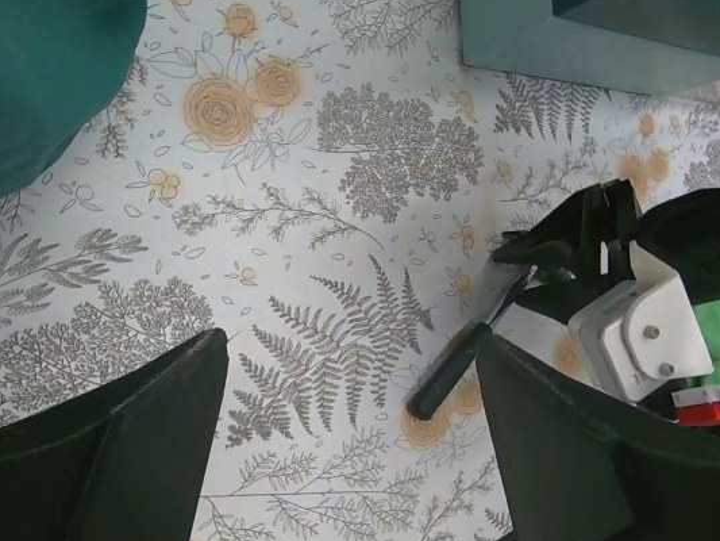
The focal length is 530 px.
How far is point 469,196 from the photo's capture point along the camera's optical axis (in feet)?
1.26

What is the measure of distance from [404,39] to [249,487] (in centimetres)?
30.1

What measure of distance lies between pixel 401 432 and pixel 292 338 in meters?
0.10

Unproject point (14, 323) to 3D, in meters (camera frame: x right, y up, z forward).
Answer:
(-0.166, -0.026, 0.250)

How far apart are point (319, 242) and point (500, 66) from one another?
188mm

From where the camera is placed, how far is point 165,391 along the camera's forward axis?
0.10 meters

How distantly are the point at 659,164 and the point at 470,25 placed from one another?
0.24 m

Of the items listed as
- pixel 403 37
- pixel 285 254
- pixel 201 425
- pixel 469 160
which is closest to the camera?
pixel 201 425

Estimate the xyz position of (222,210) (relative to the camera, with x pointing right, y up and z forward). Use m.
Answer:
(-0.078, 0.034, 0.299)

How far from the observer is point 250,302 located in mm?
306

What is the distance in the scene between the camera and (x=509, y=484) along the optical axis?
0.388ft

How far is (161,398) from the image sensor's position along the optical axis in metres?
0.10

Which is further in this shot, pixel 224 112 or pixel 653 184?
pixel 653 184

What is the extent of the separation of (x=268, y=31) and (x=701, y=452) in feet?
1.02

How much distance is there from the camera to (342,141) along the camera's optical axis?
0.34 m

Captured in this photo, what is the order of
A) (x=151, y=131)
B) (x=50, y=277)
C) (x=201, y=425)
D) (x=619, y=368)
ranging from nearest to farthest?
(x=201, y=425) → (x=619, y=368) → (x=50, y=277) → (x=151, y=131)

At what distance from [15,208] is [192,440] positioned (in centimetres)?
19.6

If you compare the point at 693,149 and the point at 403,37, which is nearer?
the point at 403,37

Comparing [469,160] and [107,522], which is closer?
[107,522]

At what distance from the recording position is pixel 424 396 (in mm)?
355

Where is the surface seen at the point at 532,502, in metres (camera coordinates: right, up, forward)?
(0.034, -0.046, 0.104)

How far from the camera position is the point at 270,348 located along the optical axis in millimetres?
311

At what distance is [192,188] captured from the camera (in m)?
0.29
